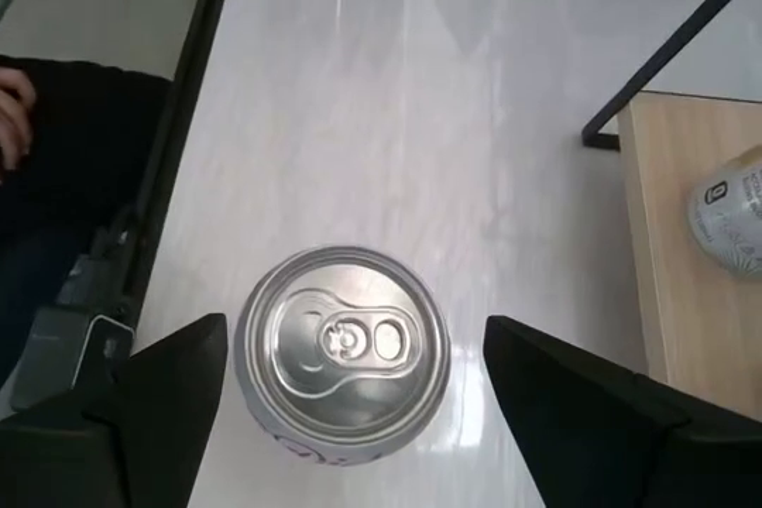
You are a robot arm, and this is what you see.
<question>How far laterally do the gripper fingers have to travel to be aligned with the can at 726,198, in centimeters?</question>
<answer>Around 16.9 centimeters to the right.</answer>
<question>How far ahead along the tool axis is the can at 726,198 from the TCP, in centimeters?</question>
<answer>10.0 centimeters forward.</answer>
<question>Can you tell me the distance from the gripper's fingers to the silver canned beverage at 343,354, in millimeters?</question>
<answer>roughly 9 millimeters</answer>
